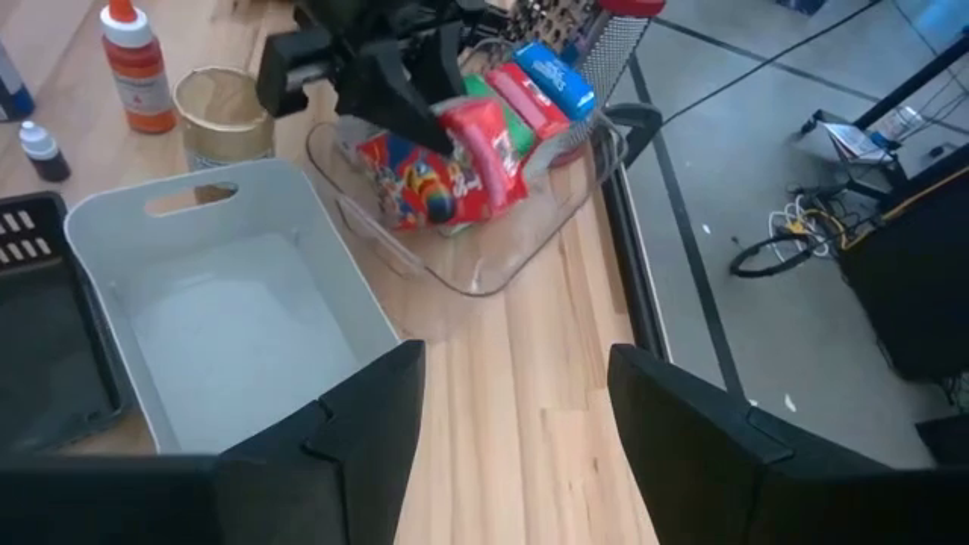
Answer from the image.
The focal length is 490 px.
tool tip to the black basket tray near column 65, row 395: 0.327 meters.
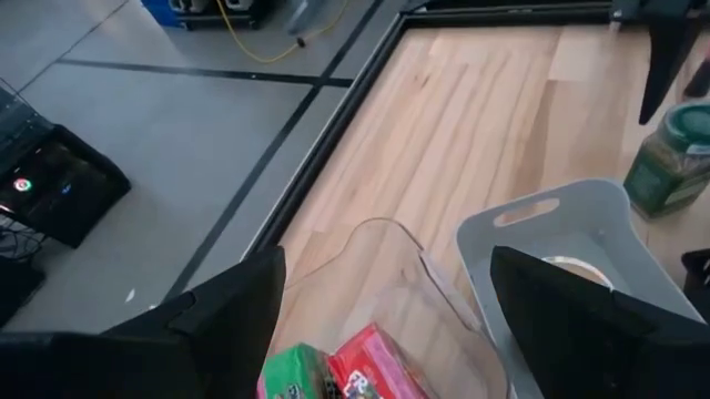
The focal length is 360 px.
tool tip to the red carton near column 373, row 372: 0.139 meters.
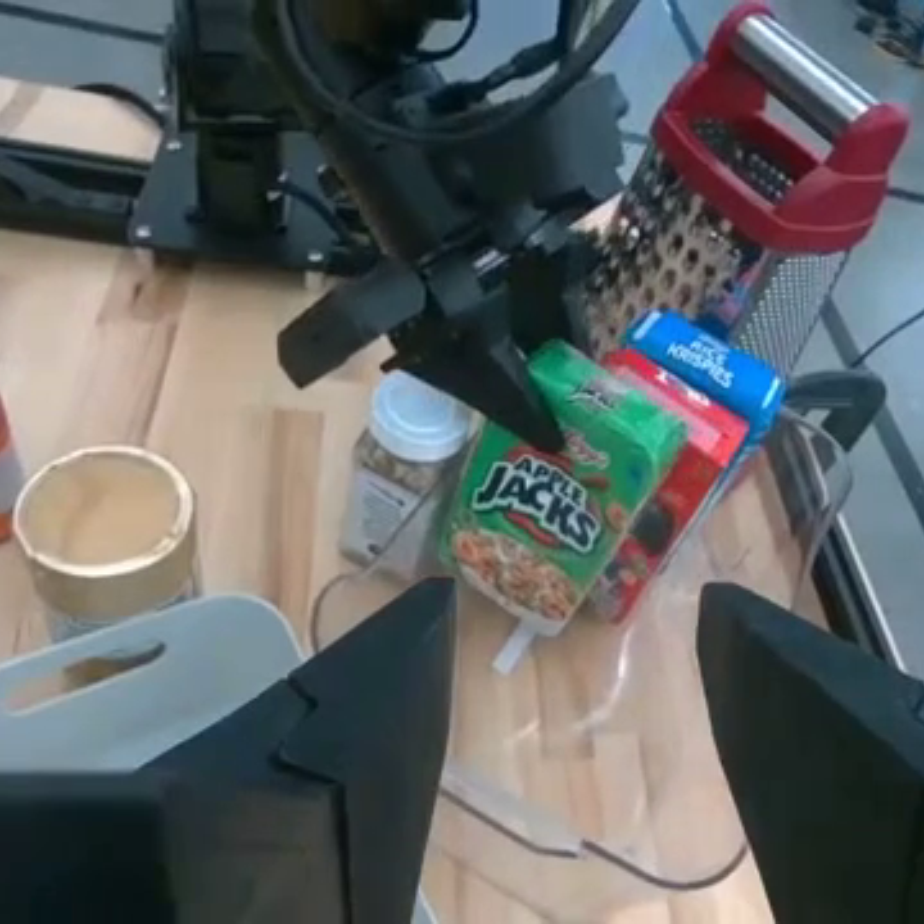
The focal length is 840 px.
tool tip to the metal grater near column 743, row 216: 0.328 meters.
